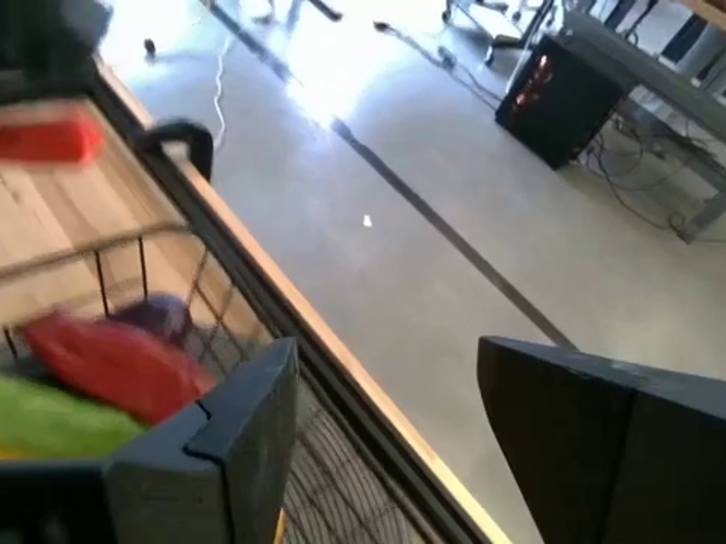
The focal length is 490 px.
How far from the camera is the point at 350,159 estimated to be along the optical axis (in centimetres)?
221.5

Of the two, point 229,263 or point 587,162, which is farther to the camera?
point 587,162

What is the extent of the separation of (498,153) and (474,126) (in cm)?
23.8

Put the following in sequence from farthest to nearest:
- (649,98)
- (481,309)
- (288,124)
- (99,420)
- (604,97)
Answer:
1. (649,98)
2. (604,97)
3. (288,124)
4. (481,309)
5. (99,420)

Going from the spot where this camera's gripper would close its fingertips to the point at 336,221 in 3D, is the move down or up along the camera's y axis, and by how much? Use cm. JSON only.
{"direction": "up", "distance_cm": 21.7}

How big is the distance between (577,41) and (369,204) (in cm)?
150.8

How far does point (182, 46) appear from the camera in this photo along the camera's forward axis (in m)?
2.365

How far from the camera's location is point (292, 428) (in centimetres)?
9.2

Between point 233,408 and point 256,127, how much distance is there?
2221 millimetres

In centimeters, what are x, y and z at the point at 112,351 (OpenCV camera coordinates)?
(-13.0, 4.1, 24.8)

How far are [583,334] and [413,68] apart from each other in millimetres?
1904

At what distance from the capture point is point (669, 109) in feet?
9.090

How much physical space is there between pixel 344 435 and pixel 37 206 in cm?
32.8

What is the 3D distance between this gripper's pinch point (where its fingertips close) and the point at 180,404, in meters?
0.189

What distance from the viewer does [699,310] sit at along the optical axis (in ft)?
7.596

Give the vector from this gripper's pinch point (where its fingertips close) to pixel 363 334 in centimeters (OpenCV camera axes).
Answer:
(-0.6, 18.6, 149.6)

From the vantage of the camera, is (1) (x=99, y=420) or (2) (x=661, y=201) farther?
(2) (x=661, y=201)

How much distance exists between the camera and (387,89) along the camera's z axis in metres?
2.737

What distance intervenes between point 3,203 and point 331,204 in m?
1.600

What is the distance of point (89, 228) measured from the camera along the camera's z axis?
0.419m

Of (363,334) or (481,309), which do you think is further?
(481,309)

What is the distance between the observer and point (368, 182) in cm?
215.3

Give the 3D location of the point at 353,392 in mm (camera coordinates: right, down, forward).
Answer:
(-8, 96, 390)

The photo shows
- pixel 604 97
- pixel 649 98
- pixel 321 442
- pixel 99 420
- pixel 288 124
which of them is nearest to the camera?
pixel 99 420

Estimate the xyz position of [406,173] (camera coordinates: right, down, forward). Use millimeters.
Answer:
(197, -458, 2282)

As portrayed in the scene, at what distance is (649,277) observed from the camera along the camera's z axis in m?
2.365

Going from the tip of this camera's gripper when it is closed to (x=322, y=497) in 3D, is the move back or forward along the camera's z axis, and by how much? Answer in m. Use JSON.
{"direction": "forward", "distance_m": 0.234}
